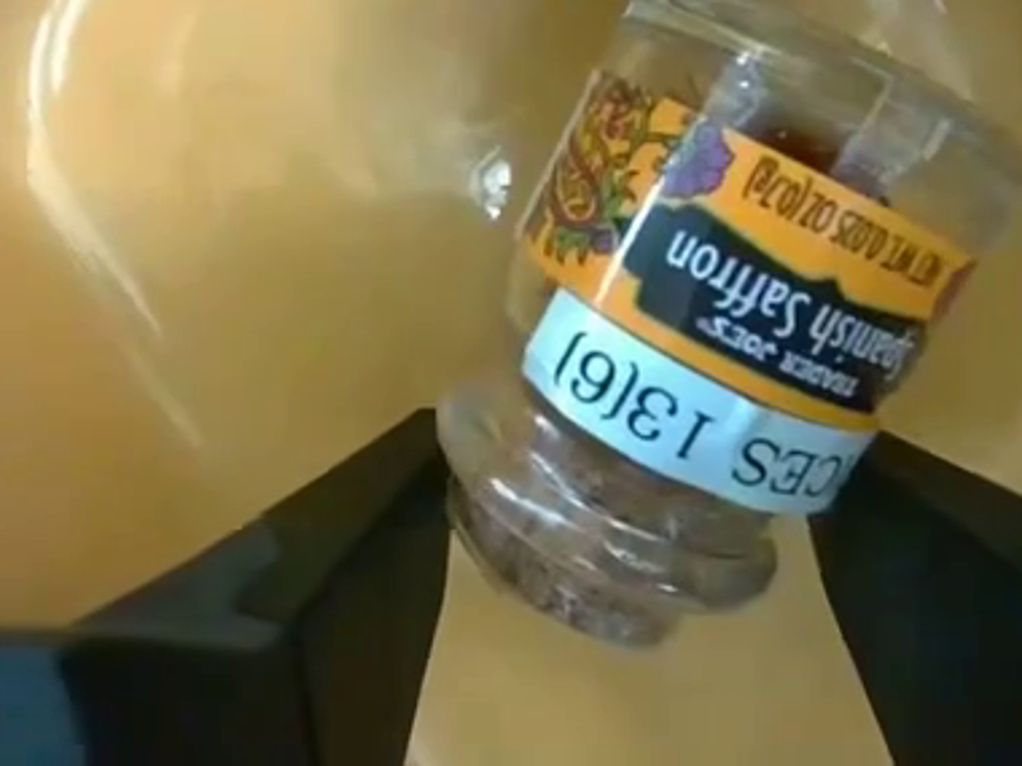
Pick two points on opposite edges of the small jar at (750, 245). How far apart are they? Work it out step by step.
Actual size: about 5.8 cm
Edge pixels: (561, 617), (853, 44)
Size in pixels = sqrt((853 - 561)^2 + (617 - 44)^2) = 643 px
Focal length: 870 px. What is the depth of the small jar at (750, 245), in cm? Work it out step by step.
Depth = focal length * actual size / size in pixels = 870 * 5.8 / 643 = 7.8 cm
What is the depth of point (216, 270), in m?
0.134
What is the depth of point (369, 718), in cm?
7.3
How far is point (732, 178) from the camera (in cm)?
7.3
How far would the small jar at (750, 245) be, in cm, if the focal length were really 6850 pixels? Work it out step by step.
Depth = focal length * actual size / size in pixels = 6850 * 5.8 / 643 = 61.8 cm
